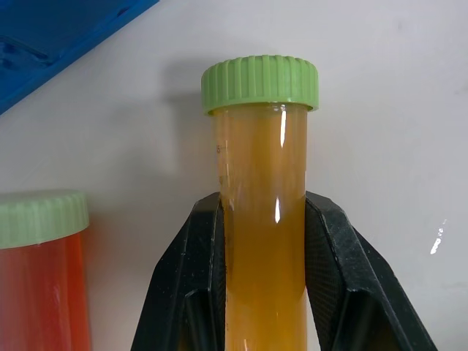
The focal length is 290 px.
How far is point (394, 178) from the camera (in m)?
0.104
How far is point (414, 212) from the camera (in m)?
0.104
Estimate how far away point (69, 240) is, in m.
0.101
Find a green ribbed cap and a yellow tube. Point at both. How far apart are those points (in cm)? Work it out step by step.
Green ribbed cap: at (265, 78), depth ≈ 7.5 cm
Yellow tube: at (260, 137), depth ≈ 7.9 cm
Offset across the image ≈ 1.5 cm
Depth offset = 7.9 - 7.5 = 0.4 cm
Distance = sqrt(offset across the image^2 + depth offset^2) = sqrt(1.5^2 + 0.4^2) = 1.6 cm
